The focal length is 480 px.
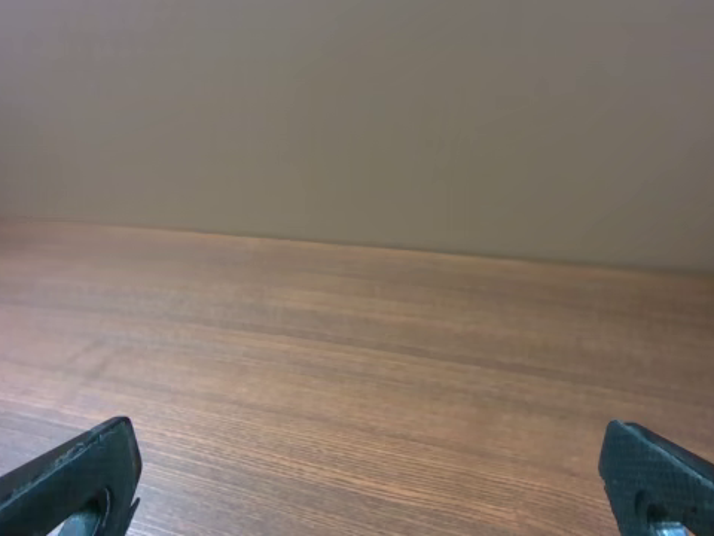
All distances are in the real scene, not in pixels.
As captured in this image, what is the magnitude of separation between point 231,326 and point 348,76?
0.32 m

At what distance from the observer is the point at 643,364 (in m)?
0.41

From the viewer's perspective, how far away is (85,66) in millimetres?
678

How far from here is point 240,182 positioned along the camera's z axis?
2.247 ft

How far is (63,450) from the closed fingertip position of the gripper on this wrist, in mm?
54

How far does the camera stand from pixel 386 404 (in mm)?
380

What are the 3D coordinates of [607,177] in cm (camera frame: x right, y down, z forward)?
(28.3, -10.2, 52.9)

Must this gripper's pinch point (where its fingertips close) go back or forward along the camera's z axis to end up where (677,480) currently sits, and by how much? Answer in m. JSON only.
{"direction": "back", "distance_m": 0.024}

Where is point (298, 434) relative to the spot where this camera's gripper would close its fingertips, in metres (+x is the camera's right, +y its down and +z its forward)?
(-0.047, 0.087, 0.261)

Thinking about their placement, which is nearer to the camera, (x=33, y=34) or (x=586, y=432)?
(x=586, y=432)

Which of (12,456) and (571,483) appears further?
(12,456)

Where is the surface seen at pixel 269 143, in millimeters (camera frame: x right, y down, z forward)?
(-114, -164, 644)

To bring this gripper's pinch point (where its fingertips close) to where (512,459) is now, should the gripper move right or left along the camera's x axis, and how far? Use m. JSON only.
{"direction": "right", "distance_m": 0.101}

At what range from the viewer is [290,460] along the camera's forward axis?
33.4cm

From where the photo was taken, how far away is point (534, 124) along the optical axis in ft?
1.73

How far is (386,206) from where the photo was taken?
2.072ft

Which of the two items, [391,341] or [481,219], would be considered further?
[481,219]

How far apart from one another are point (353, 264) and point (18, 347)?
0.36 m

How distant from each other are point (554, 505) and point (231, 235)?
0.57 m

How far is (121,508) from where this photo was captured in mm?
91

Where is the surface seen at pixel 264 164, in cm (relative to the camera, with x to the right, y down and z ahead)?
(-12.5, -14.0, 66.0)

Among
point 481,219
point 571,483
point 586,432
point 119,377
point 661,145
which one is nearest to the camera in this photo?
point 571,483

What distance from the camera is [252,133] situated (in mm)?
644

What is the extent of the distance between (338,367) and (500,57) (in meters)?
0.37

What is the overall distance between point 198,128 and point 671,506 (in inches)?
27.14

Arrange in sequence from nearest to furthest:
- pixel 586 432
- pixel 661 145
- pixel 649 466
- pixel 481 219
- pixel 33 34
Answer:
pixel 649 466
pixel 586 432
pixel 661 145
pixel 481 219
pixel 33 34

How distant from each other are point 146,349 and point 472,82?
17.23 inches
